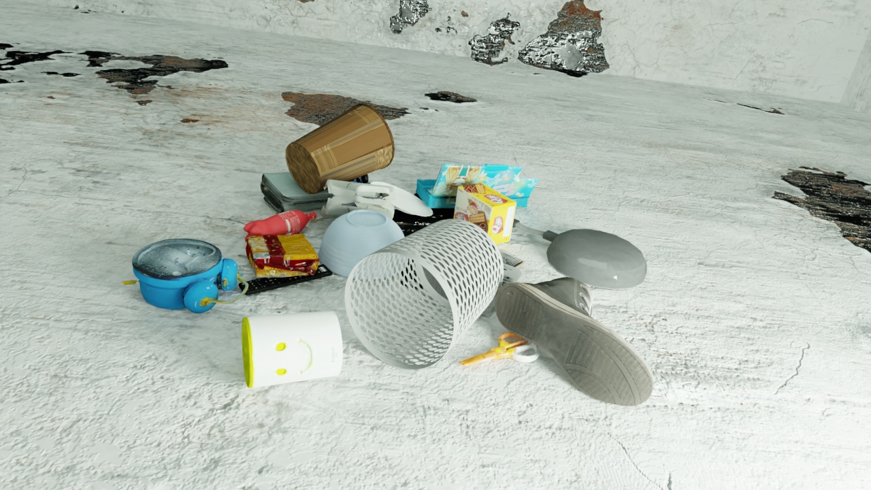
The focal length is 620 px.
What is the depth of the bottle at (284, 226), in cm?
106.9
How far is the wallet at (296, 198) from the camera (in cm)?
119.9
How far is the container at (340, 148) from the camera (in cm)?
117.0
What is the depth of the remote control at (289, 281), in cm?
94.6
